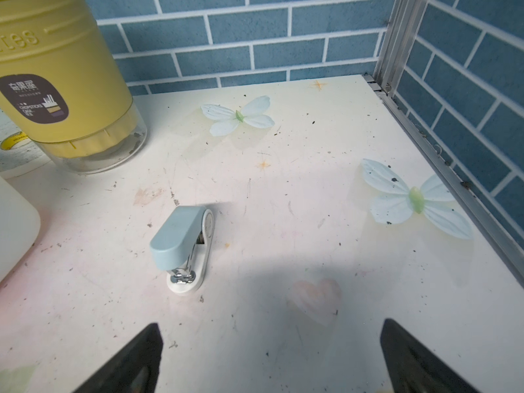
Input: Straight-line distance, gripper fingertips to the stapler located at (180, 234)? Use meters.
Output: 0.088 meters
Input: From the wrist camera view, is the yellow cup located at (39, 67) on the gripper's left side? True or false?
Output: true
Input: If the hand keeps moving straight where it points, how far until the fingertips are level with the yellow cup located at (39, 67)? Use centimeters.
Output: 14.1 centimeters
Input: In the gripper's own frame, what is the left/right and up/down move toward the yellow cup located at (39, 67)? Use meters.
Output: left 0.184 meters, then up 0.100 meters
